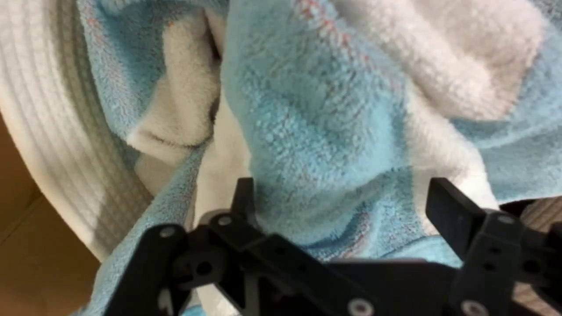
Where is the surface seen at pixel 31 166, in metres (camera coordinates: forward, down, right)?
(0.186, 0.005, -0.145)

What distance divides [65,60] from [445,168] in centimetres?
22.1

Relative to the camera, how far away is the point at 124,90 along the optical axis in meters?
0.187

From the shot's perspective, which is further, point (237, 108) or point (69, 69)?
point (69, 69)

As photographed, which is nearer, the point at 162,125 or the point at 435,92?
the point at 435,92

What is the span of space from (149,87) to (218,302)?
128mm

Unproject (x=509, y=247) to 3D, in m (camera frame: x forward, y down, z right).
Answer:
(0.094, 0.026, 0.066)

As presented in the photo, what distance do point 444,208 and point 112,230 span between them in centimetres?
21.1

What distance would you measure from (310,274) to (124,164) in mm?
212

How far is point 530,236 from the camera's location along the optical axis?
0.114 m

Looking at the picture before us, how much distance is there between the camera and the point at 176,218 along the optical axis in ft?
0.614

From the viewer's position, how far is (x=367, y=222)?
0.543 ft

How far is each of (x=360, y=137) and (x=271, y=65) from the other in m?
0.049

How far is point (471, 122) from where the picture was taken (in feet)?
0.478

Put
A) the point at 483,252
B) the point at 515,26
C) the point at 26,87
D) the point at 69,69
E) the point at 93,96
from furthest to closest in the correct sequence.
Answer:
1. the point at 93,96
2. the point at 69,69
3. the point at 26,87
4. the point at 515,26
5. the point at 483,252

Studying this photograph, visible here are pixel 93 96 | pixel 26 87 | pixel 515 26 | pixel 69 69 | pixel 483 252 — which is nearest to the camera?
pixel 483 252

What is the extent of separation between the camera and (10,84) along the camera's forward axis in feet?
0.547

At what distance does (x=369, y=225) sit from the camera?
16.6cm

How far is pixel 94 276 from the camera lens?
28.1 cm

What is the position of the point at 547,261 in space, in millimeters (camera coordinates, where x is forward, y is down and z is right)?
(111, 35, 91)

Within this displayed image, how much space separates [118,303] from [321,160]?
3.64 inches

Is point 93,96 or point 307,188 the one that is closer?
point 307,188

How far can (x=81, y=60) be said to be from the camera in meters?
0.204
